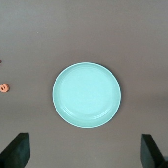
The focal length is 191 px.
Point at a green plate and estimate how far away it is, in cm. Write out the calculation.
Pixel: (86, 95)
Edges: (52, 95), (121, 95)
Span in pixels = 121 - 52 = 69 px
Real span ≈ 19.9 cm
Depth = focal length · real span / span in pixels = 191 · 19.9 / 69 = 55.1 cm
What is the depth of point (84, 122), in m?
0.576
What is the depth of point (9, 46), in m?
0.556
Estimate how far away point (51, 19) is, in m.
0.537
